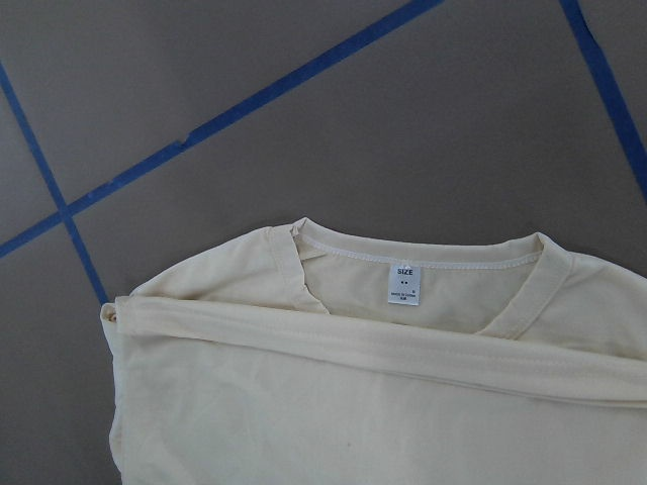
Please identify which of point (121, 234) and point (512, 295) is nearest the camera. point (512, 295)
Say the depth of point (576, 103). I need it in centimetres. approximately 27.0 centimetres
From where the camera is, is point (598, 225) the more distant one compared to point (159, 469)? no
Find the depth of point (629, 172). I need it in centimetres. approximately 26.7 centimetres
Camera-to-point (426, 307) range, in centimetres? approximately 31.0 centimetres
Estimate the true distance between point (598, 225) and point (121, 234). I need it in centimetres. approximately 33.5 centimetres
